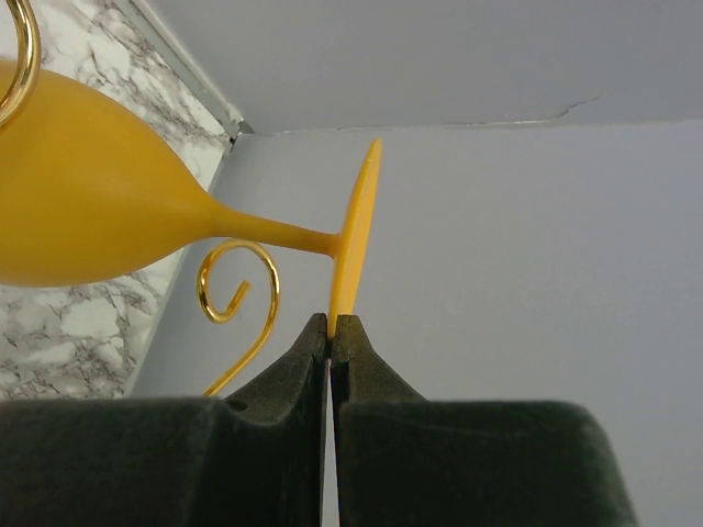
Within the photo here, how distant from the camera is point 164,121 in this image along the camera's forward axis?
1.513ft

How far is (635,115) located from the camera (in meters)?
0.418

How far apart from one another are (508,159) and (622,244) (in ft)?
0.467

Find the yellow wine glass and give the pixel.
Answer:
(87, 210)

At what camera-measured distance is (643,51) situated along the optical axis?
359 millimetres

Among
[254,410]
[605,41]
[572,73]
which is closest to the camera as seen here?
[254,410]

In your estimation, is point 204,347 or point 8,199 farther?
point 204,347

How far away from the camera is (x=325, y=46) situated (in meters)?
0.440

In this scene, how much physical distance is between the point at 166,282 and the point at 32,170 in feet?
1.307

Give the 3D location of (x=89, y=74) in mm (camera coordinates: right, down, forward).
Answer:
(-236, -171, 382)

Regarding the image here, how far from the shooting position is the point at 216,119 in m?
0.548

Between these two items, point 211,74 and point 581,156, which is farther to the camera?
point 211,74

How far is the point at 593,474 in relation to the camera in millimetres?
31

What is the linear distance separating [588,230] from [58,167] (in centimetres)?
41.6

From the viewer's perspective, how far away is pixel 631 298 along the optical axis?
0.368m

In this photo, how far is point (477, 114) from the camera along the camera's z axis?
0.476 m

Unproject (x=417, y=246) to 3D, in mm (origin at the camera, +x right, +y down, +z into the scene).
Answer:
(68, -20, 457)

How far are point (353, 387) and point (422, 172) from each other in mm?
436
